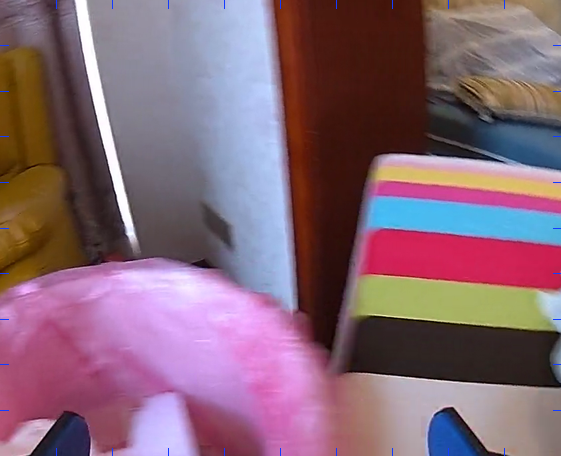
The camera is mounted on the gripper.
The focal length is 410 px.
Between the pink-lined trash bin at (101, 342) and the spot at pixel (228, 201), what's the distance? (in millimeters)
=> 852
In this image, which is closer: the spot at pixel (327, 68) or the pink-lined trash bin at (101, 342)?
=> pink-lined trash bin at (101, 342)
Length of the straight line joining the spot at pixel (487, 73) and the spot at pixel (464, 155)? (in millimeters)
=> 536
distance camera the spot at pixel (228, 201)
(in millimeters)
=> 1100
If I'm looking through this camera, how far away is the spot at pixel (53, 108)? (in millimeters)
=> 1278
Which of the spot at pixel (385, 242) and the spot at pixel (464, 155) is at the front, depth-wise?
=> spot at pixel (385, 242)
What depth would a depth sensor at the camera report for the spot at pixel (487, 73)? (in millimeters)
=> 1545
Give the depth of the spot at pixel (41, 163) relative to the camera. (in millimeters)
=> 1110
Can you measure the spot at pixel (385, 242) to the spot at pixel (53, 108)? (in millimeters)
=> 1388
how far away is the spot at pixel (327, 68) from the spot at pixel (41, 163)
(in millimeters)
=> 956
